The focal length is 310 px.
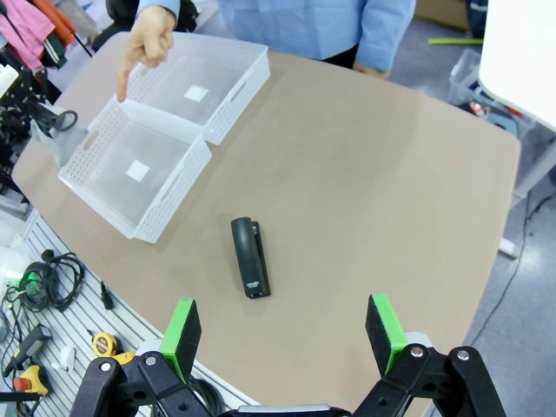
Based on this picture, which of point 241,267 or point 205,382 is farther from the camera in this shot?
point 205,382

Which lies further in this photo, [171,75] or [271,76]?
[171,75]

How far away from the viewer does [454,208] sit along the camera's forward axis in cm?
44.2

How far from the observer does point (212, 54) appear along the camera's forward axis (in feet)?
2.09

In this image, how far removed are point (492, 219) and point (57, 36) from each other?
2.24 meters

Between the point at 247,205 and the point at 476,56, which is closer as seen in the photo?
the point at 247,205

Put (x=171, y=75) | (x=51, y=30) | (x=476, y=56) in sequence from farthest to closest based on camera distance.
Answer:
(x=476, y=56) → (x=51, y=30) → (x=171, y=75)

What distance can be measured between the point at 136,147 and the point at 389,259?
542 mm

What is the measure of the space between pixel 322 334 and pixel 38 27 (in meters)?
2.06

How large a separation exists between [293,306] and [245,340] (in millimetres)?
88

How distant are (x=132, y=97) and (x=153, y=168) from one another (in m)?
0.20

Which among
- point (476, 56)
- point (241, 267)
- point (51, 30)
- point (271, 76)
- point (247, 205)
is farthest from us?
point (476, 56)

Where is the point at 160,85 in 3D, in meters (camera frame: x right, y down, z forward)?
(-0.283, -0.309, 0.677)

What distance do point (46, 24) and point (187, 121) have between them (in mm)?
1683

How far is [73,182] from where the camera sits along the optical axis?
586 millimetres

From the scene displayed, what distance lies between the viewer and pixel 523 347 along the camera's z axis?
1018 mm

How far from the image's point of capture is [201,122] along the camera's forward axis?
0.60 metres

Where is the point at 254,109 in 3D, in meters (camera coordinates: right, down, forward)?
(-0.045, -0.205, 0.587)

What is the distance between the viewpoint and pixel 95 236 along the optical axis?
1.858 ft

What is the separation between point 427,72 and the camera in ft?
5.33

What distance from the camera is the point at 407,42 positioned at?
1738mm

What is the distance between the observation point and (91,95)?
74.7 cm

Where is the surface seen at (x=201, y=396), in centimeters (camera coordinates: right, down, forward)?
(-15.0, 35.2, 52.7)
